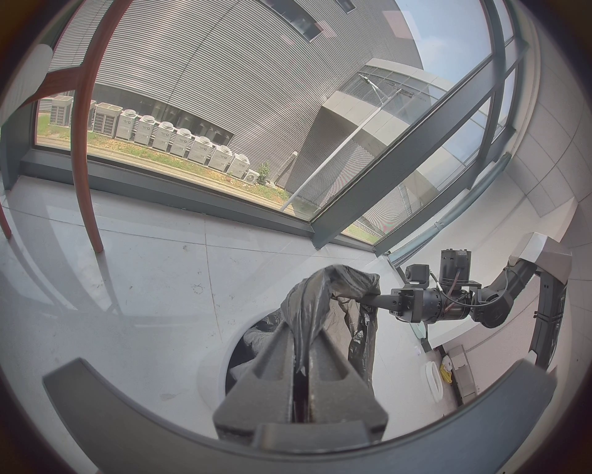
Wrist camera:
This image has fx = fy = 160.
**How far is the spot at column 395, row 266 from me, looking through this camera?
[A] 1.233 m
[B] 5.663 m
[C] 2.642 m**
C

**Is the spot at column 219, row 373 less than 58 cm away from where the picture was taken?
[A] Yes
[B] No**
A

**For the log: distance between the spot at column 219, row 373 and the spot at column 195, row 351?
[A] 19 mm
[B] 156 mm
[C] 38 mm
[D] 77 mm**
D

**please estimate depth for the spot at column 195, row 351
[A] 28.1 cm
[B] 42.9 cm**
A

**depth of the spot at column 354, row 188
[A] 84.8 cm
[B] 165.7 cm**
A

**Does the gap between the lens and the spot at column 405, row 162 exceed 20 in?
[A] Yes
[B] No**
A

